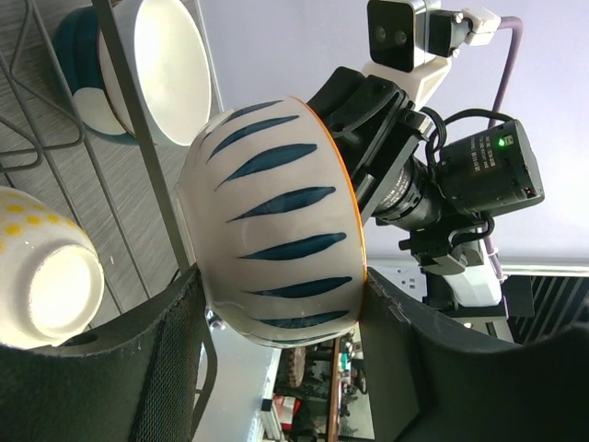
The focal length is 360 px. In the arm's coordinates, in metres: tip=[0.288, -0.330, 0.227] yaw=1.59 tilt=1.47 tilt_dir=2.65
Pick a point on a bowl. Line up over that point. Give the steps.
Bowl: at (269, 215)
Going straight down, the gripper lands at: (5, 270)
Gap right in the picture ≈ -0.039 m (measured parallel to the ground, though from here the point appears right of the landing spot)
Gap up in the picture ≈ 0.014 m
Picture right, in the arm's axes = (cos(yaw), sin(yaw)) = (cos(1.59), sin(1.59)) = (-0.019, 1.000)
Picture up, in the arm's axes = (-sin(yaw), cos(yaw)) = (-1.000, -0.019)
Move = gap right × picture right + gap up × picture up = -0.039 × (-0.019, 1.000) + 0.014 × (-1.000, -0.019) = (-0.013, -0.039) m
Goal = tip + move = (0.288, -0.330) + (-0.013, -0.039) = (0.275, -0.369) m
Distance to move = √((-0.013)² + (-0.039)²) = 0.041 m
Already lined up (within 0.02 m)? 0.041 ≥ 0.02, so no
